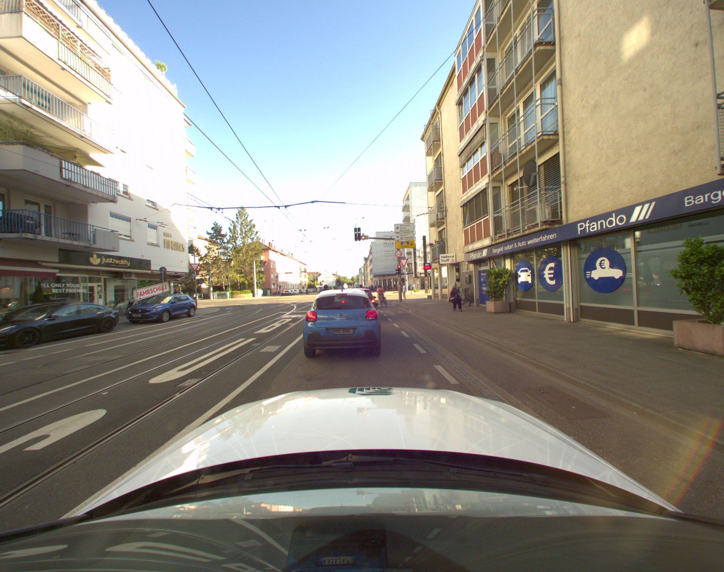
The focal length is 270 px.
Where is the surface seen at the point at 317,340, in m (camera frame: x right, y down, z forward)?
(-1.03, 1.16, 5.63)

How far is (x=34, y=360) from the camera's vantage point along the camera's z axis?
6693 millimetres

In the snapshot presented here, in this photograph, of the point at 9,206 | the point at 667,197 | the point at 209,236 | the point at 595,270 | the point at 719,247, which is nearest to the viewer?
the point at 719,247

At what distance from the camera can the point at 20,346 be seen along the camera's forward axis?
8.97 m

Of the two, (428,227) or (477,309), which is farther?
(428,227)

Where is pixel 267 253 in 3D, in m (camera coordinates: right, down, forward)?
(-25.76, -7.84, 69.75)

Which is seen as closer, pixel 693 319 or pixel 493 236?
pixel 693 319

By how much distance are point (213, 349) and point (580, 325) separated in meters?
9.83

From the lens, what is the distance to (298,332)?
30.9ft

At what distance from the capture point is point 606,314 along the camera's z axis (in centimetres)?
720

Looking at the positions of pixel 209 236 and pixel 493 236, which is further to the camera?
pixel 209 236

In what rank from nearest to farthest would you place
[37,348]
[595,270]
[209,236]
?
[595,270]
[37,348]
[209,236]

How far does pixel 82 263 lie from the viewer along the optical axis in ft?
48.6

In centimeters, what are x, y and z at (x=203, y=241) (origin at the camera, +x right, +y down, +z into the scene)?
(-4050, -1057, 6700)

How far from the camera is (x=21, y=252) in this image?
12158 millimetres

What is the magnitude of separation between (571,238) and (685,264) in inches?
137

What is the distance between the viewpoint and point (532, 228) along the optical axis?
9033 mm

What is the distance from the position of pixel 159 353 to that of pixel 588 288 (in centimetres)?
1188

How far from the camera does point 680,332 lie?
478 centimetres

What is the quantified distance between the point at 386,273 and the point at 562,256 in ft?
216

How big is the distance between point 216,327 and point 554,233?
12782 mm

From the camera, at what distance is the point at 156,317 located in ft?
48.2

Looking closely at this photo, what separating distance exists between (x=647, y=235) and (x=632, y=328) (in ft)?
12.7
